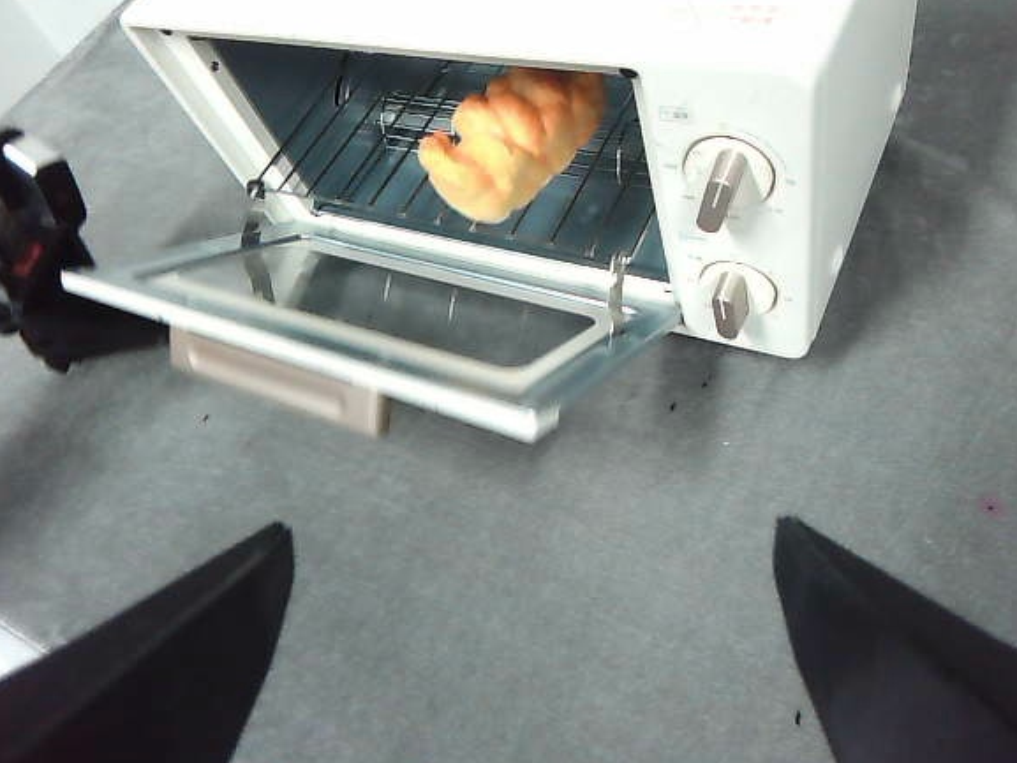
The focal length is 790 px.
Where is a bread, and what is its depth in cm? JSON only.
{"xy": [510, 136], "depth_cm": 37.7}
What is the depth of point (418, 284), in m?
0.536
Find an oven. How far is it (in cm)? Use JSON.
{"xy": [783, 41], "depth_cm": 27.7}
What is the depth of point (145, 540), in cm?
47.5
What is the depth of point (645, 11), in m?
0.306
